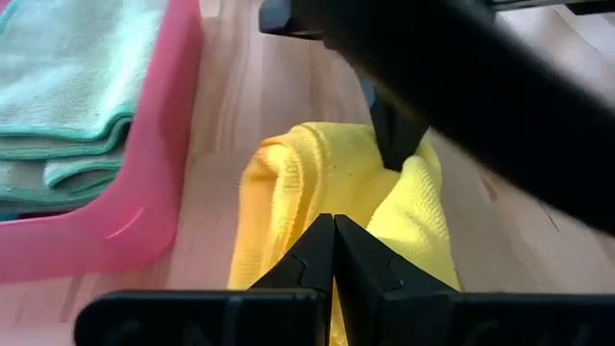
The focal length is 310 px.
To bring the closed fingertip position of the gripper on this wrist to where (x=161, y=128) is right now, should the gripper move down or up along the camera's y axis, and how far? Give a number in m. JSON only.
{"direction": "up", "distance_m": 0.044}

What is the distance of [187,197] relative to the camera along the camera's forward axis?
178 millimetres

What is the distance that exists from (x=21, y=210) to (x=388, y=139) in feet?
0.630

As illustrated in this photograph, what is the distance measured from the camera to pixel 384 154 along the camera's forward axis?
6.17 inches

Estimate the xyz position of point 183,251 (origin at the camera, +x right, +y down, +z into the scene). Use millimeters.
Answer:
(-65, 39, 160)

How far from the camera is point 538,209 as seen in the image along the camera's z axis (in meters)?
0.167

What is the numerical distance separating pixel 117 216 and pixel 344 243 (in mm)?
105

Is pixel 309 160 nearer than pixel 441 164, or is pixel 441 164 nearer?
pixel 309 160

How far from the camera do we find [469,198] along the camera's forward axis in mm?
172

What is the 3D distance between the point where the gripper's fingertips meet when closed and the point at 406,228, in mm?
41

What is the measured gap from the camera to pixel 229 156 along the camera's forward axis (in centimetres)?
19.5

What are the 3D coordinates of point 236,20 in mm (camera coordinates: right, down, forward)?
(-67, -142, 285)

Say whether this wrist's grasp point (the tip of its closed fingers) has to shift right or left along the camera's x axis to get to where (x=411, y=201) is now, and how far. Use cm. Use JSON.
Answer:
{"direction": "right", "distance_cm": 3.6}

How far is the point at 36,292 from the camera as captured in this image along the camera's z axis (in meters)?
0.150

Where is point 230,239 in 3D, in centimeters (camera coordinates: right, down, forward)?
(-4.2, 3.4, 16.3)

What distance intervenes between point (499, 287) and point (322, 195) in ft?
0.309

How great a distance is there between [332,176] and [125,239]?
0.100 m

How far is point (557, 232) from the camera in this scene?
15.9 cm

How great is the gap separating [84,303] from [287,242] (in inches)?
4.13

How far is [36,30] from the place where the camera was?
19.2cm

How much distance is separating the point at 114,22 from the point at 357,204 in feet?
0.668

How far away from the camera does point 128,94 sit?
15.9cm

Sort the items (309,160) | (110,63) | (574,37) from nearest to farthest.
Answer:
(309,160) → (110,63) → (574,37)

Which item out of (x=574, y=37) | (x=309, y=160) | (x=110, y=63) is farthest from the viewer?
(x=574, y=37)

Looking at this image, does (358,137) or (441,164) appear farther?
(441,164)

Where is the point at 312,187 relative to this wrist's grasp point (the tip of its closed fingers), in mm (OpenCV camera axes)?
(-9, -14, 29)
